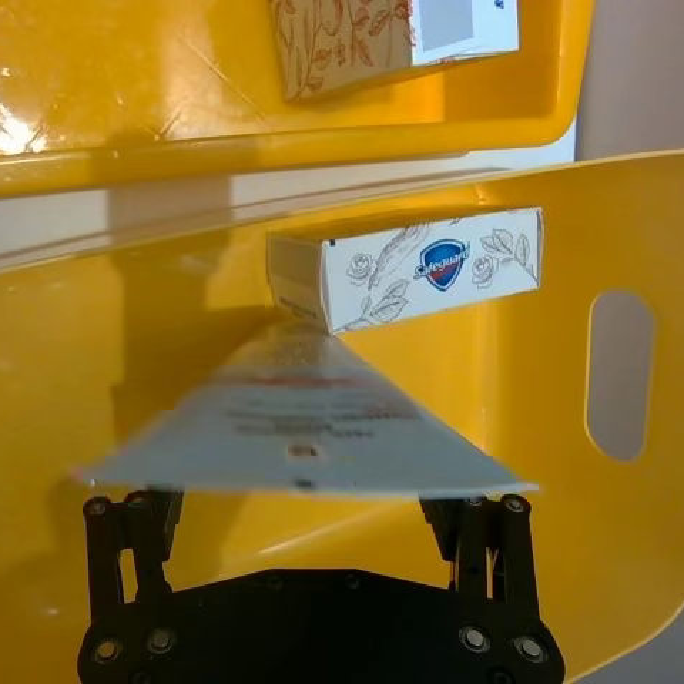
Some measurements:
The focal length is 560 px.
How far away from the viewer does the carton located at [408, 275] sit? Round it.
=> 20 centimetres
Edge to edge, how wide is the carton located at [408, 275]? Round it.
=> 3 centimetres
